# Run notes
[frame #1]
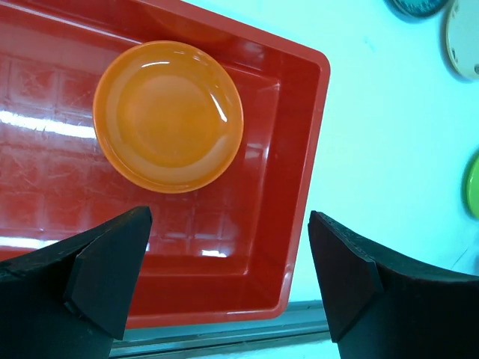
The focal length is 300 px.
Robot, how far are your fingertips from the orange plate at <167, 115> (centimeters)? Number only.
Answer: 18.4
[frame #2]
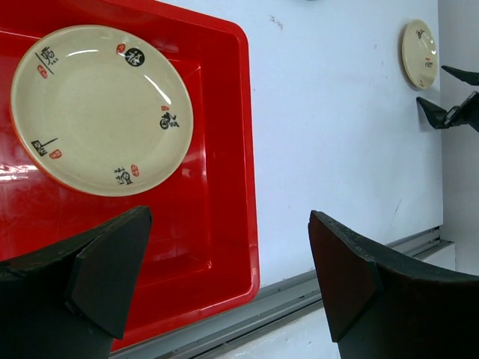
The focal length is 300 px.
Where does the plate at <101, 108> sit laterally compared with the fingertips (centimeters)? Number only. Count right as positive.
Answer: -12.0
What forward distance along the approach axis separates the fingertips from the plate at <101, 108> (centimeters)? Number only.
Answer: 13.7
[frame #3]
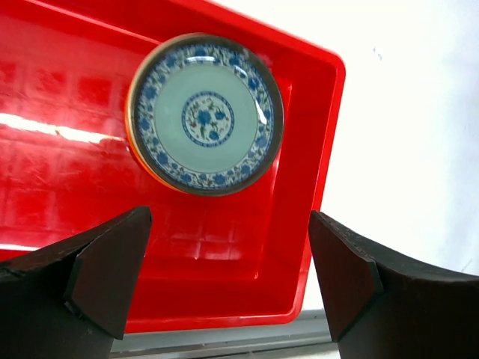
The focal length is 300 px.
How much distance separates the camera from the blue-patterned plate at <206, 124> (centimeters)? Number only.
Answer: 28.7
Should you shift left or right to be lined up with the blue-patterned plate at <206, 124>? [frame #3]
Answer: left
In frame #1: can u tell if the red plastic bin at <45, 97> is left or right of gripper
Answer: left
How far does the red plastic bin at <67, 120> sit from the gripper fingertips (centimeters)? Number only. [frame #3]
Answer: 21.5
